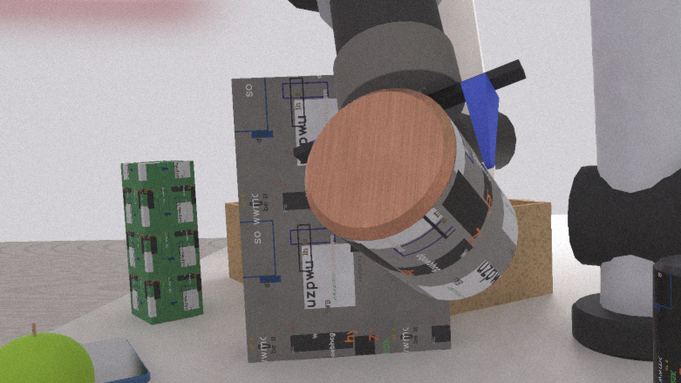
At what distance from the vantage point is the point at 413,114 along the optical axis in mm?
289

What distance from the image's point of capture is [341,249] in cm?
64.4

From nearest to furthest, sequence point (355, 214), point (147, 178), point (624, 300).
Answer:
1. point (355, 214)
2. point (624, 300)
3. point (147, 178)

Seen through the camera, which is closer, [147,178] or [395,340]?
[395,340]

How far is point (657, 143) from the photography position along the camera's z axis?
597 millimetres

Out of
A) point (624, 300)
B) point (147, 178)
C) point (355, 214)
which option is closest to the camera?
point (355, 214)

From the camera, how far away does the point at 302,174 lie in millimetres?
636

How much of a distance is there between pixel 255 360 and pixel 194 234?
0.235 m

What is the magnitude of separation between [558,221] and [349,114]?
132.5 cm

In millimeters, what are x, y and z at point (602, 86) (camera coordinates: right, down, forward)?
(246, -98, 619)

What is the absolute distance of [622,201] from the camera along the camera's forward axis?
613 millimetres

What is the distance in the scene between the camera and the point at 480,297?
2.633ft

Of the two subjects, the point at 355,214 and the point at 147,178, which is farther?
the point at 147,178

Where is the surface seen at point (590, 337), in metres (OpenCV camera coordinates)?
(0.240, 0.140, 0.631)

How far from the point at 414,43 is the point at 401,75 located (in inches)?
0.79

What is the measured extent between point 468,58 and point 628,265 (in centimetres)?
58.7

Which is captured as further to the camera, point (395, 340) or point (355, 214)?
point (395, 340)

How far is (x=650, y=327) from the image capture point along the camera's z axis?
593mm

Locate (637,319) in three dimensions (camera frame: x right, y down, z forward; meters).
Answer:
(0.276, 0.119, 0.610)

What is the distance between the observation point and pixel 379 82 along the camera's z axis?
338mm

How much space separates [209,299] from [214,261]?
11.89 inches

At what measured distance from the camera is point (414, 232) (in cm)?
27.9

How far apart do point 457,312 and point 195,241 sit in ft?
1.093
